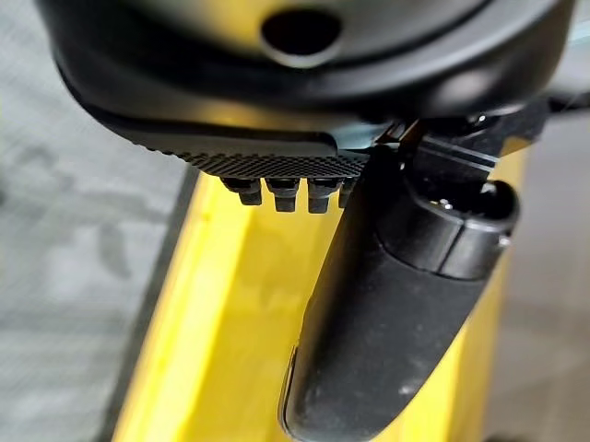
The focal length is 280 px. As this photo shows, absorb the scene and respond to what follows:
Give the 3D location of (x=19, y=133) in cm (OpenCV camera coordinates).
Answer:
(-46.6, -16.0, 44.5)

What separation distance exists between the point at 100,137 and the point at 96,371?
0.445 meters

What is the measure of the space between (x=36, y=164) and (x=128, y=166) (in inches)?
5.32

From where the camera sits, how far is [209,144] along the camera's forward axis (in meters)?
0.061

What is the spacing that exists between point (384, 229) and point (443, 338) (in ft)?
0.103

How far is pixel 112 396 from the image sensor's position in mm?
557

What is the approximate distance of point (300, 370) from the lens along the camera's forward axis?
0.082m

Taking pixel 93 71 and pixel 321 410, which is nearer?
pixel 93 71

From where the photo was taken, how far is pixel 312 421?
0.088 metres

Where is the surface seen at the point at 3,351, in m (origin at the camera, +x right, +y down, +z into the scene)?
(-0.490, 0.192, 0.438)

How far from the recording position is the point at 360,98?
4.6cm

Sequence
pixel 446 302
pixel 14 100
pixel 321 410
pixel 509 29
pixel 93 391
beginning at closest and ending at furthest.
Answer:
pixel 509 29
pixel 446 302
pixel 321 410
pixel 14 100
pixel 93 391

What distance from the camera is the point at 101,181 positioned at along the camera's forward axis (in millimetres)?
525

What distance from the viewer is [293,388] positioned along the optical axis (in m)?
0.088

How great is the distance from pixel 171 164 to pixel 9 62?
11.15 inches

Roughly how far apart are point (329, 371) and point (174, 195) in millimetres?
635

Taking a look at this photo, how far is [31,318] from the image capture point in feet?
1.520

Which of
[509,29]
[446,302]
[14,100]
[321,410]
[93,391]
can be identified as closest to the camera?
[509,29]

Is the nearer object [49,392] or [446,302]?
[446,302]

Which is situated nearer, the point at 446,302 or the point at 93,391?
the point at 446,302

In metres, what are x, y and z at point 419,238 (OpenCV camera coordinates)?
(0.022, 0.001, 0.055)

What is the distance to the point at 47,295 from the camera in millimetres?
478
